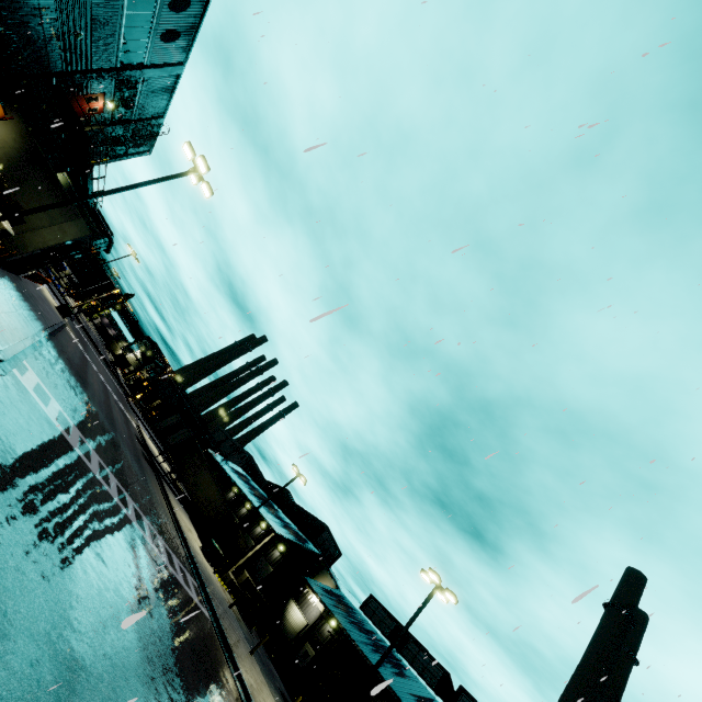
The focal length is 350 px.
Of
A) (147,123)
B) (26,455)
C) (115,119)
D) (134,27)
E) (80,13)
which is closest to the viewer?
(26,455)

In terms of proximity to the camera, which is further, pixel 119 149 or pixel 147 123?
pixel 119 149

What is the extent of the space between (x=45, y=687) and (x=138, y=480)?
20.1m

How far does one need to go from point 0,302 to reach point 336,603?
3424 centimetres

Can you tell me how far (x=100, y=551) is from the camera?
32.1 feet

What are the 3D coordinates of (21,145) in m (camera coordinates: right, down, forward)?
(-17.92, -11.18, 19.08)

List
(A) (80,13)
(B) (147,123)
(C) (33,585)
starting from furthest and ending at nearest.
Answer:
(B) (147,123) > (A) (80,13) > (C) (33,585)

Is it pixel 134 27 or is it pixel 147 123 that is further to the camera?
pixel 147 123

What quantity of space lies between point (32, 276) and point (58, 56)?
18.8 metres

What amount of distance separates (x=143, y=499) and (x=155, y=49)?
2632cm

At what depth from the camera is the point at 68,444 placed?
514 inches

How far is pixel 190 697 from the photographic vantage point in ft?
31.1

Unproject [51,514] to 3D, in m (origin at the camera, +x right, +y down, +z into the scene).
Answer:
(-7.12, 3.89, 8.34)

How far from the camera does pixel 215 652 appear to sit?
577 inches

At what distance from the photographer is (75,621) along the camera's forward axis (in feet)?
21.7

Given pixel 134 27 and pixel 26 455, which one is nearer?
pixel 26 455

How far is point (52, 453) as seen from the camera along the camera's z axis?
10898mm

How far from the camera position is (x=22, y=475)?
8.20 metres

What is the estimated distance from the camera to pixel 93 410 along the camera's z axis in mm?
22703

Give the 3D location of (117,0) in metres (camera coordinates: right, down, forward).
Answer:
(-10.83, -16.29, 16.31)

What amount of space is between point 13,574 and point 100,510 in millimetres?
6945

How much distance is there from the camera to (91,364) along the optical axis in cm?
4003

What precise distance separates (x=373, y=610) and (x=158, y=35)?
5113 cm
